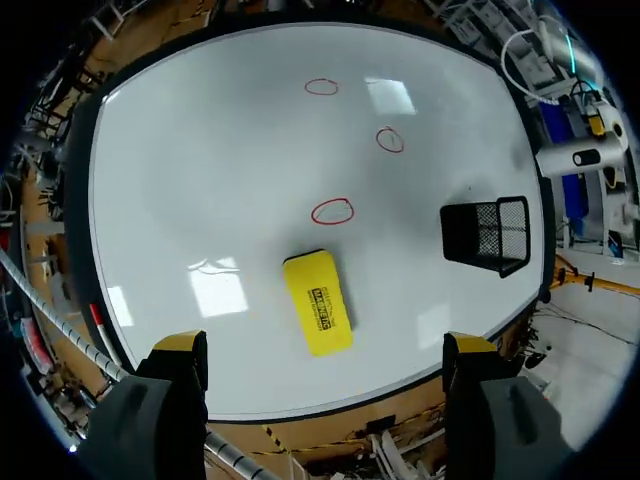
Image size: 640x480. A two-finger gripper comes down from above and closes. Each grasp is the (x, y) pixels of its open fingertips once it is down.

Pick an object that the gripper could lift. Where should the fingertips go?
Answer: [[286, 310], [349, 292]]

